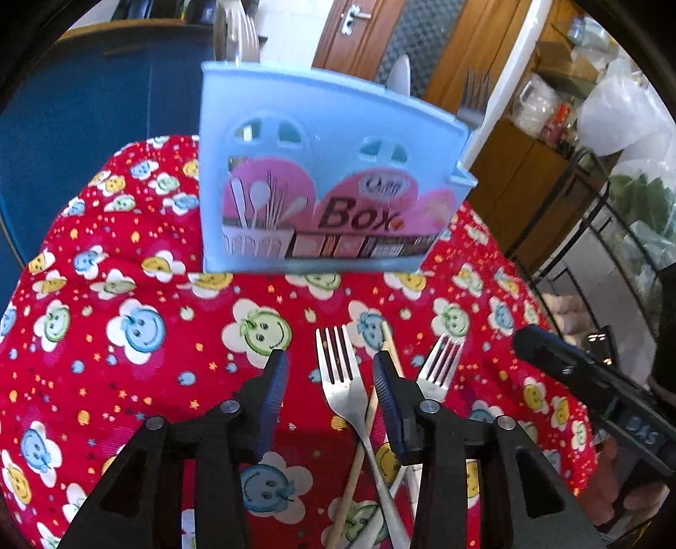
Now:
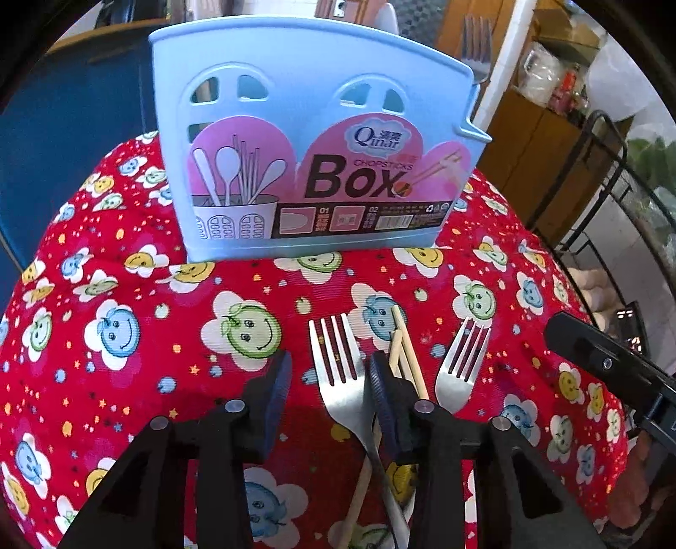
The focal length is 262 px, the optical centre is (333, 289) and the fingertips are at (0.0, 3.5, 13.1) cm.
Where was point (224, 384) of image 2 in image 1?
[239, 379]
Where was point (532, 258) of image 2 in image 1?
[506, 285]
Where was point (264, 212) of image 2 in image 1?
[282, 237]
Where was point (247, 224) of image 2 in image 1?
[266, 244]
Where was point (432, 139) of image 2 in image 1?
[426, 186]
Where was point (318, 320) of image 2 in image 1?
[323, 329]
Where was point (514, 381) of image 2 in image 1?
[483, 390]
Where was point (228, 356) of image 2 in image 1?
[243, 355]
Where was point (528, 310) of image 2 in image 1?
[499, 330]
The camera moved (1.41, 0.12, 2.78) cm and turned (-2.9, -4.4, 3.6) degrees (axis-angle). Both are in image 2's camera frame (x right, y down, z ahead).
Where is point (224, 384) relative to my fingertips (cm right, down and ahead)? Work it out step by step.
In image 1: (239, 379)
Lens distortion: too large to triangulate
Estimated depth ≈ 10.6 cm
Right of the camera ≈ -4.9 cm
Down from the camera ≈ 4.3 cm
From the fingertips = (right, down, depth) - fingertips = (-4.9, 4.3, 10.6) - (0.0, 3.5, 13.1) = (-4.9, 0.8, -2.5) cm
If I closed now, would that point be between the fingertips? maybe
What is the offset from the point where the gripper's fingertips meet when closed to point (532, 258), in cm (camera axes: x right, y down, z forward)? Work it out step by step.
In image 1: (506, 285)
Lens distortion: too large to triangulate
Estimated depth ≈ 20.4 cm
Right of the camera ≈ 19.9 cm
Down from the camera ≈ -3.1 cm
From the fingertips = (right, down, depth) - fingertips = (19.9, -3.1, 20.4) - (0.0, 3.5, 13.1) = (19.9, -6.6, 7.3) cm
If I closed now, would that point be between the fingertips? no
